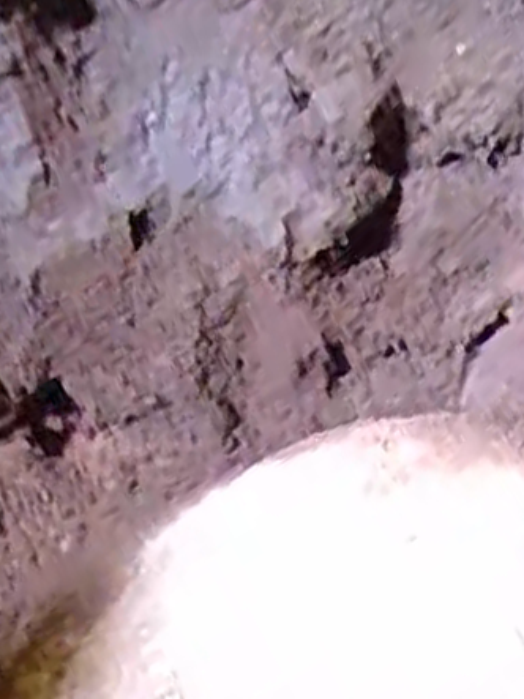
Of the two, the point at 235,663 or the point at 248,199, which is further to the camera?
the point at 248,199

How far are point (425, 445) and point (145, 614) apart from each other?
0.459ft

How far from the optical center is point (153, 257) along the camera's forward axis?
1.791 ft

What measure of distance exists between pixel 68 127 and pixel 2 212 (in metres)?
0.049

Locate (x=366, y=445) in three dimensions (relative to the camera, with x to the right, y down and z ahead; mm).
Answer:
(44, 40, 480)

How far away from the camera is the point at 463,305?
0.561 m

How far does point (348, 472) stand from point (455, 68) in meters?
0.184

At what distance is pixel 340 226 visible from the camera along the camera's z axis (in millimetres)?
534

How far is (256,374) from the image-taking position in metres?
0.579

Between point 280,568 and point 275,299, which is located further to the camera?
point 275,299

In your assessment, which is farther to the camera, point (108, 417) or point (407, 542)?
point (108, 417)

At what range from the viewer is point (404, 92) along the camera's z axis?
51.2cm

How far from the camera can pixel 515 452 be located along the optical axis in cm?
44.8

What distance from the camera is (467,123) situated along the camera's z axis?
0.520 meters

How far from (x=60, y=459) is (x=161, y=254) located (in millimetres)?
145

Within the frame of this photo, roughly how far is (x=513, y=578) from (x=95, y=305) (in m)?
0.255

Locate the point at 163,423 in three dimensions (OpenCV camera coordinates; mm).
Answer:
(-51, 39, 598)

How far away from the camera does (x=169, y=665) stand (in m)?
0.455

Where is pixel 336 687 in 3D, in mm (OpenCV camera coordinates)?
(26, 118, 395)

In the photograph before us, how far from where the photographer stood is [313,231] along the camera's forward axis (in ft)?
1.749

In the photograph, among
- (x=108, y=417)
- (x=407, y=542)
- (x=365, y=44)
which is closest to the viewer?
(x=407, y=542)

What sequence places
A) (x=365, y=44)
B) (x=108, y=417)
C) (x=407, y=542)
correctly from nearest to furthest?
(x=407, y=542) → (x=365, y=44) → (x=108, y=417)

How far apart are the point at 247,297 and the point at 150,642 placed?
0.563 feet
